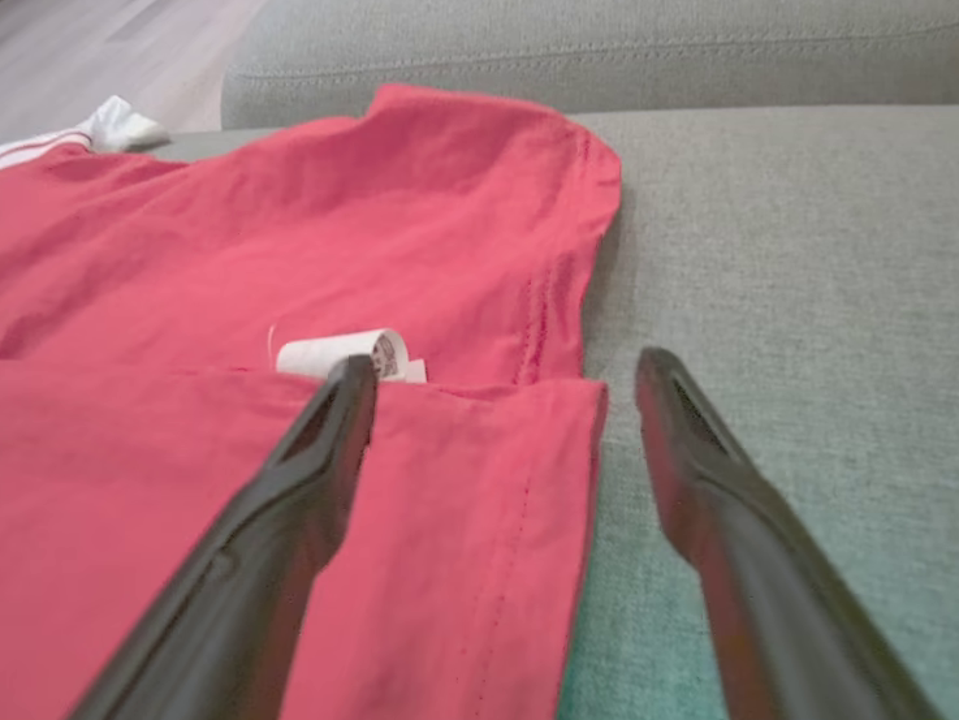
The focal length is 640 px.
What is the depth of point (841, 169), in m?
0.216
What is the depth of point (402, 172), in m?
0.225
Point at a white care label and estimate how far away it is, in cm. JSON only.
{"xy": [306, 357], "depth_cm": 15.6}
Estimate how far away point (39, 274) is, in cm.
23.0
